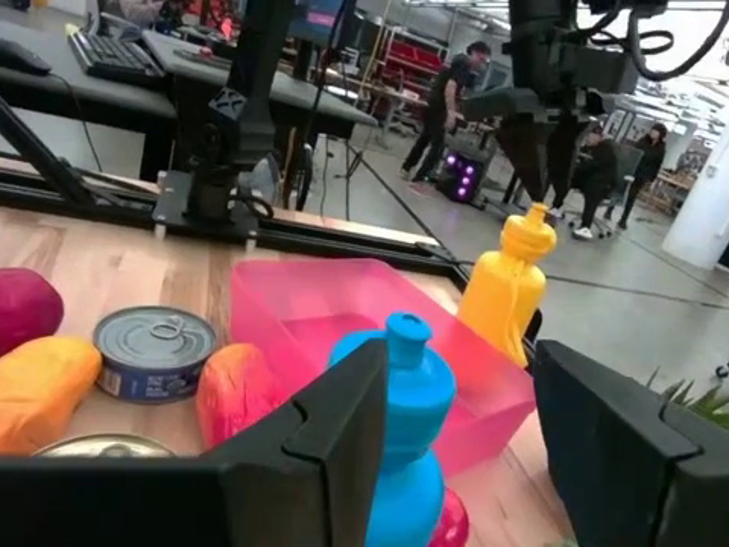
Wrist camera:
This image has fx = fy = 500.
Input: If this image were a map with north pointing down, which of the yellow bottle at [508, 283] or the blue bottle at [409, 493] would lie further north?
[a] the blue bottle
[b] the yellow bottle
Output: a
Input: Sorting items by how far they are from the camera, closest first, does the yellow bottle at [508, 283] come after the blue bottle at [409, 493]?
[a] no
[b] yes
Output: b
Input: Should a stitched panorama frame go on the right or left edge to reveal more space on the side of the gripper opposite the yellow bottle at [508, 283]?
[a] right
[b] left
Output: b
